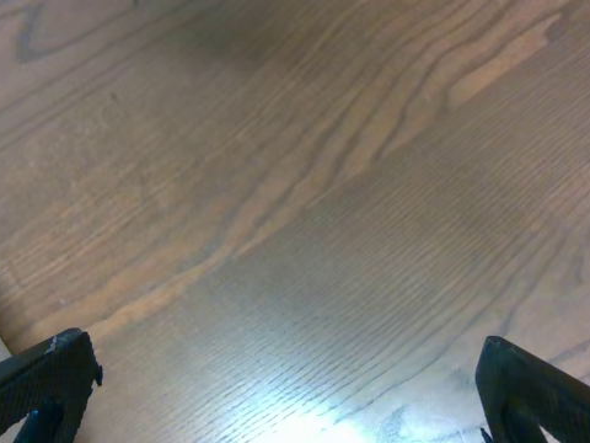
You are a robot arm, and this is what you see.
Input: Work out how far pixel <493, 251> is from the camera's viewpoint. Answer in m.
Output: 0.340 metres or so.
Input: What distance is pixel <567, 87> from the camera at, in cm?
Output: I'd estimate 34.2 centimetres.
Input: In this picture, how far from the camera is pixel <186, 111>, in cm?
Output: It's 34.2 centimetres away.
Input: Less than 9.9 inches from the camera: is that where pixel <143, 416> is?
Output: No.
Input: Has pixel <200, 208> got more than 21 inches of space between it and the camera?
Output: No.
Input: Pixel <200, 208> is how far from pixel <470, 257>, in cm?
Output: Estimated: 23.2 centimetres.
